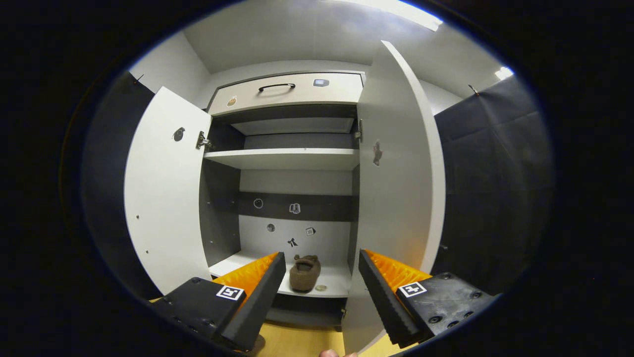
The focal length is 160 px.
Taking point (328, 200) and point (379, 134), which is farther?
point (328, 200)

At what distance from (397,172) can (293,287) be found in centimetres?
44.2

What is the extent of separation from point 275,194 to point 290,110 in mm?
403

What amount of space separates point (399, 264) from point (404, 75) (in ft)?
0.70

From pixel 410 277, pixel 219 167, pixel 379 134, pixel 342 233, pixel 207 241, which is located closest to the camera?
pixel 410 277

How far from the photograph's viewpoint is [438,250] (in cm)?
75.3

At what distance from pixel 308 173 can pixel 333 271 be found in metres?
0.47

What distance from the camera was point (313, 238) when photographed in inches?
25.10

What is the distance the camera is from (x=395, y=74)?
140 mm

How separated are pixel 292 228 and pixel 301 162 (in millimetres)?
326

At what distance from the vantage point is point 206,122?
15.10 inches

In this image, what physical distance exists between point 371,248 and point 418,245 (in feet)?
0.48

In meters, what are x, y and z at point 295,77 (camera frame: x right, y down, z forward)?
(-0.074, -0.386, 0.408)

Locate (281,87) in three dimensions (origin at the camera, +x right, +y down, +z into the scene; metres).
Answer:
(-0.114, -0.334, 0.404)

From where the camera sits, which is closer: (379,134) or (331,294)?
(379,134)

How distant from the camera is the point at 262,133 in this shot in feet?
2.16

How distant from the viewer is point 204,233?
41.0 cm

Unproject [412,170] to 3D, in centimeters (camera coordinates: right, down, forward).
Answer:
(9.4, -1.3, 13.8)

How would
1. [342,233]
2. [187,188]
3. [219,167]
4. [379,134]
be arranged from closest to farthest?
[379,134], [187,188], [219,167], [342,233]

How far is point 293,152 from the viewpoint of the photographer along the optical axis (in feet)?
1.29

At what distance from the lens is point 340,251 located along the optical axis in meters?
0.62

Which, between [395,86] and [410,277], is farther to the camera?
[395,86]

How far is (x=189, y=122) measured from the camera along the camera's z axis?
30.9 centimetres
